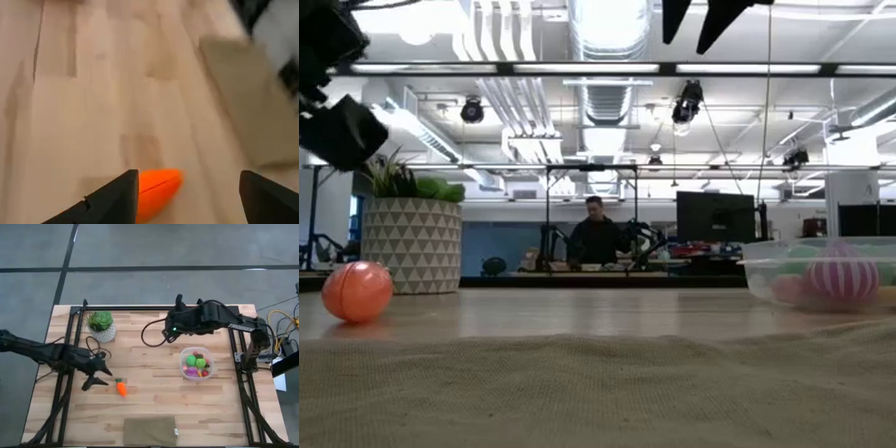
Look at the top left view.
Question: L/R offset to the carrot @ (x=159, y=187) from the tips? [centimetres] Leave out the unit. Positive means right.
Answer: -2

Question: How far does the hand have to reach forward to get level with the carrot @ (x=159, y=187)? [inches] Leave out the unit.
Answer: 5

